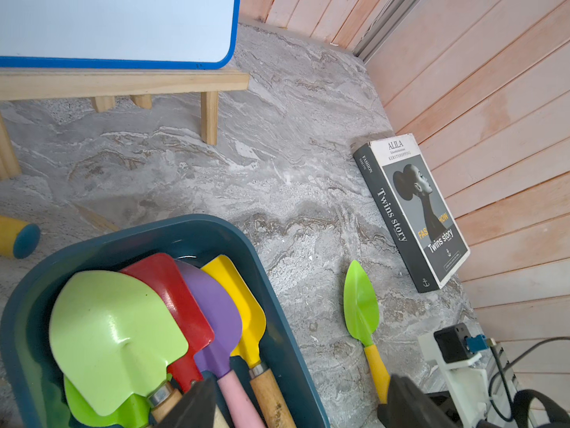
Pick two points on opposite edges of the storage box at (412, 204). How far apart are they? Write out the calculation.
Actual size: about 26.5 cm
Opposite edges: (381, 139), (448, 280)
Size in pixels = sqrt((448 - 381)^2 + (280 - 139)^2) = 156 px
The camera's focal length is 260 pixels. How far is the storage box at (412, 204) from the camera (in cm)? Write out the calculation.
Depth = focal length * actual size / size in pixels = 260 * 26.5 / 156 = 44.2 cm
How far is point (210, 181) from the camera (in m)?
0.305
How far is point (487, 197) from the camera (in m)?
0.557
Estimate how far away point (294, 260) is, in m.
0.339
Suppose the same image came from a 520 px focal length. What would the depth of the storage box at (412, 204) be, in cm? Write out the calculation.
Depth = focal length * actual size / size in pixels = 520 * 26.5 / 156 = 88.3 cm
